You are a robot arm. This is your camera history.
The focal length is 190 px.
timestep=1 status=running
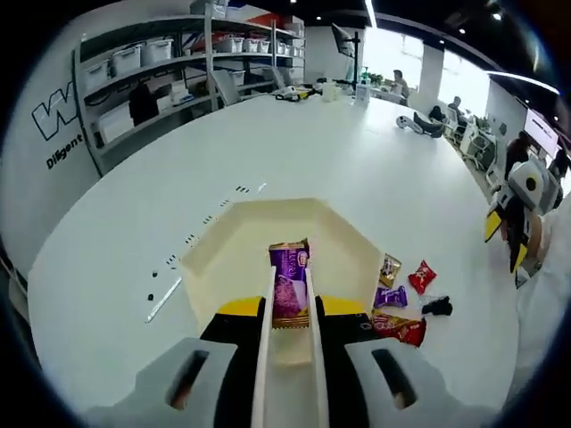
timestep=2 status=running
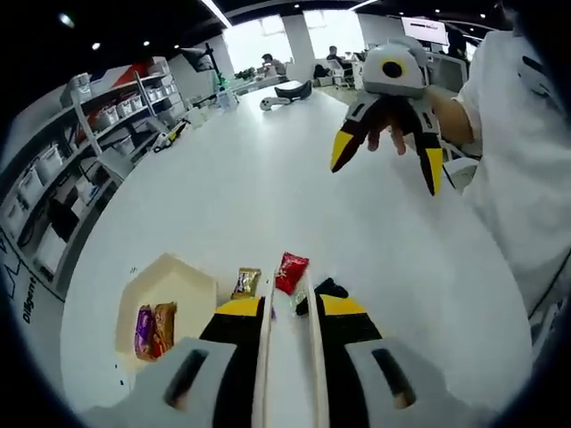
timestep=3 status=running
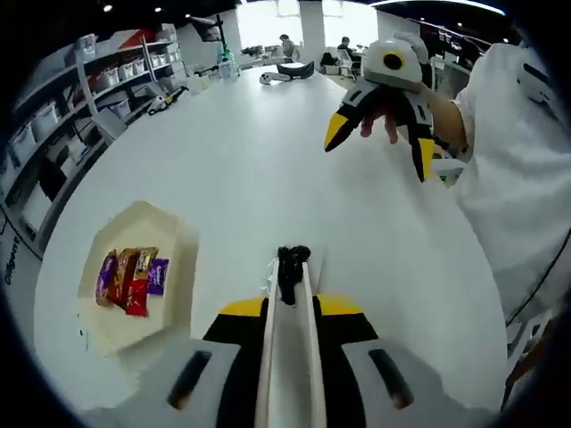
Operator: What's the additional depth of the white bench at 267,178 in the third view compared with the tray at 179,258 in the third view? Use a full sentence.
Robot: From the camera, the white bench at 267,178 in the third view is more distant than the tray at 179,258 in the third view by 0.083 m.
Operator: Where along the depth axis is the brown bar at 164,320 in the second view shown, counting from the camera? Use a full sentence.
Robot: The estimated depth of the brown bar at 164,320 in the second view shown from the camera is 0.163 m.
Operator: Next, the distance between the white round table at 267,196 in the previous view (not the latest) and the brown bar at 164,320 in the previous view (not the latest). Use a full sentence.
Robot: From the white round table at 267,196 in the previous view (not the latest) to the brown bar at 164,320 in the previous view (not the latest) it is 0.239 m.
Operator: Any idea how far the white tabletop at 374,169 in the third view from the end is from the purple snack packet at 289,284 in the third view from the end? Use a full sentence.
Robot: The vector from the white tabletop at 374,169 in the third view from the end to the purple snack packet at 289,284 in the third view from the end has a length of 0.341 m.
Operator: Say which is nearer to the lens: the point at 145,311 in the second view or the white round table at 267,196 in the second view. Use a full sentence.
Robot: The nearer to the camera, of the point at 145,311 in the second view and the white round table at 267,196 in the second view, is the point at 145,311 in the second view.
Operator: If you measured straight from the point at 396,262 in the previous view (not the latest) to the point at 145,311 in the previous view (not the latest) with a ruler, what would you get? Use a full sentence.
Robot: A string stretched from the point at 396,262 in the previous view (not the latest) to the point at 145,311 in the previous view (not the latest) would measure 0.322 m.
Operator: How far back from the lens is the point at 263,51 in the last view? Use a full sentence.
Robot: The point at 263,51 in the last view has a depth from the camera of 2.389 m.
